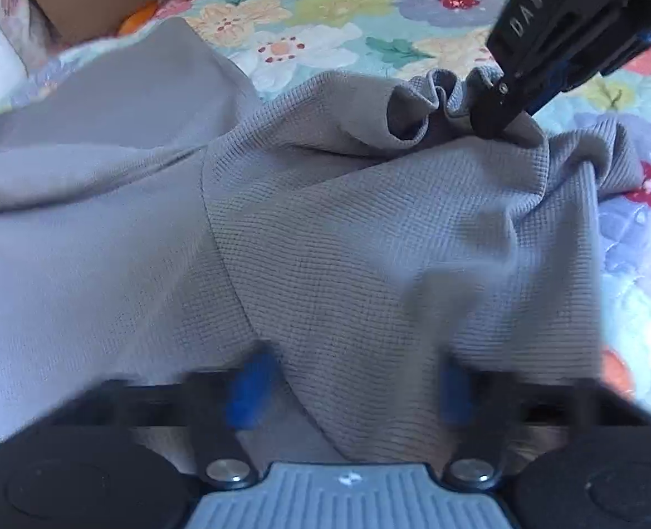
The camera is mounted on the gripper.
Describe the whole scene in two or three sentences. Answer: A grey garment with a waffle-like texture lies on a colourful floral cloth, and a black gripper at the upper right is touching or holding its bunched edge. At the bottom of the view, another gripper with black jaws, blue parts and a ridged grey piece in the middle faces the fabric.
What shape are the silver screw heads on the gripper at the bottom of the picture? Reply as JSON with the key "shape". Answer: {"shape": "round"}
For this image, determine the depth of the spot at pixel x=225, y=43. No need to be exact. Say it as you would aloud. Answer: Forty-two centimetres
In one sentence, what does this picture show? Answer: The picture shows a textured grey garment spread on a flowery cloth, with black grippers at the upper right and along the bottom.
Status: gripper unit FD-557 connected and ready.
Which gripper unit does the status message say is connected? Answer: Unit FD-557
